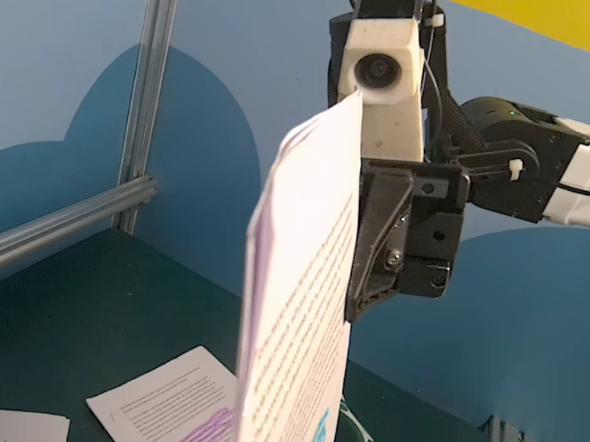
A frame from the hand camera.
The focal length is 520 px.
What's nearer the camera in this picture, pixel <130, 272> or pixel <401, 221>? Pixel <401, 221>.
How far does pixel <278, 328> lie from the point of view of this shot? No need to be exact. About 4in.
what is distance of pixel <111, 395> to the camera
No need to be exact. About 24in.
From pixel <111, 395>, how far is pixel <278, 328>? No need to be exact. About 23in.
